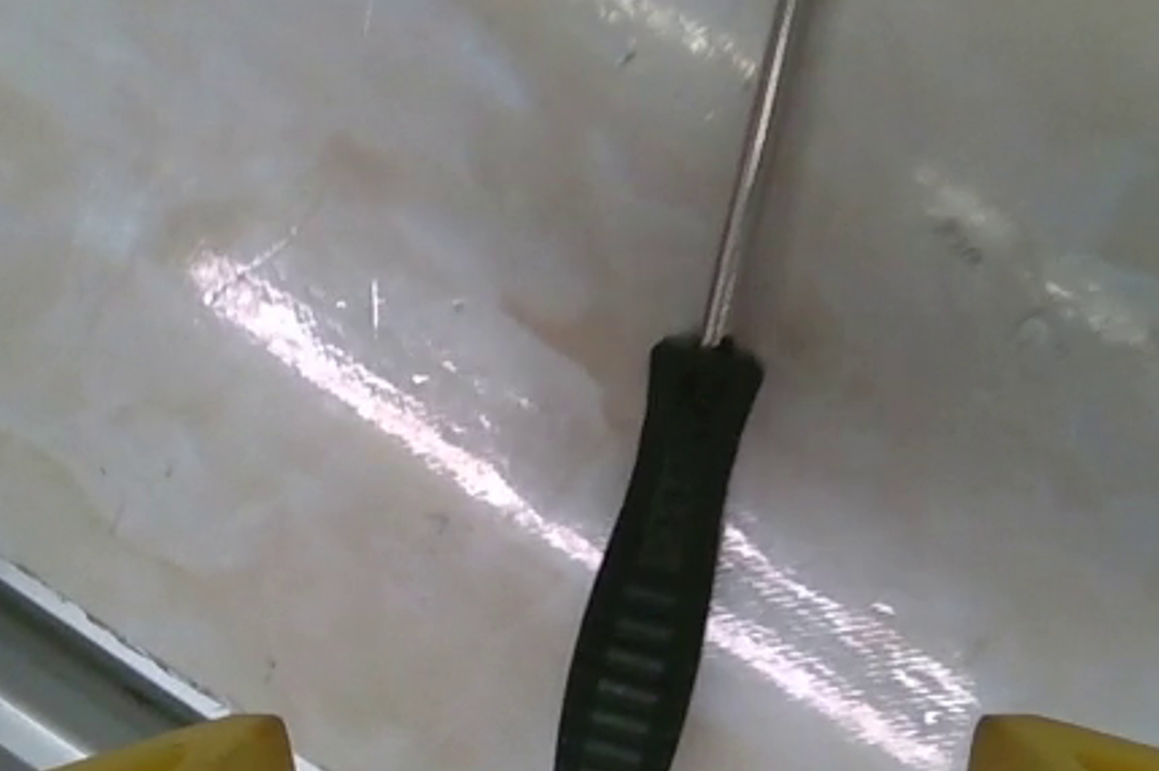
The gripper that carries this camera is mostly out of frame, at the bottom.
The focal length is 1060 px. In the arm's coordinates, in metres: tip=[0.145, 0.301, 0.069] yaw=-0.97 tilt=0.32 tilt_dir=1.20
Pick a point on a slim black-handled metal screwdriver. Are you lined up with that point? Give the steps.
Slim black-handled metal screwdriver: at (659, 583)
Going straight down, the gripper lands at: (700, 552)
Gap right in the image ≈ -0.006 m
Gap up in the image ≈ -0.005 m
Image right, in the arm's axes = (cos(yaw), sin(yaw)) = (cos(-0.97), sin(-0.97)) = (0.565, -0.825)
Image up, in the arm's axes = (-sin(yaw), cos(yaw)) = (0.825, 0.565)
Move = gap right · image right + gap up · image up = -0.006 · (0.565, -0.825) + (-0.005) · (0.825, 0.565) = (-0.008, 0.002) m
New position = tip + move = (0.145, 0.301) + (-0.008, 0.002) = (0.137, 0.303) m
Distance to move = √((-0.008)² + 0.002²) = 0.008 m
Lined up (within 0.02 m)? 0.008 < 0.02, so yes
